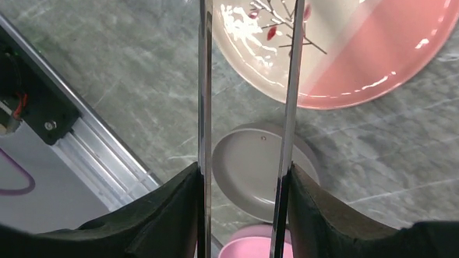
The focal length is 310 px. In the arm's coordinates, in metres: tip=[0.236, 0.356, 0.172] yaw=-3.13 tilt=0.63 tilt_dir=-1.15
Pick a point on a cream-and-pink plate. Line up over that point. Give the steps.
Cream-and-pink plate: at (385, 5)
Spot straight below the gripper: (297, 102)
Offset right in the picture ≈ 0.068 m
Offset up in the picture ≈ 0.085 m
Picture right, in the arm's axes = (cos(yaw), sin(yaw)) = (cos(-3.13), sin(-3.13)) = (-1.000, -0.012)
Picture up, in the arm's axes = (-sin(yaw), cos(yaw)) = (0.012, -1.000)
Move = offset right · picture right + offset up · picture up = 0.068 · (-1.000, -0.012) + 0.085 · (0.012, -1.000) = (-0.067, -0.086) m
New position = tip + move = (0.236, 0.356) + (-0.067, -0.086) = (0.169, 0.270) m
Length of the move = √((-0.067)² + (-0.086)²) = 0.109 m
Lined up before moving (within 0.02 m)? 0.109 ≥ 0.02, so no
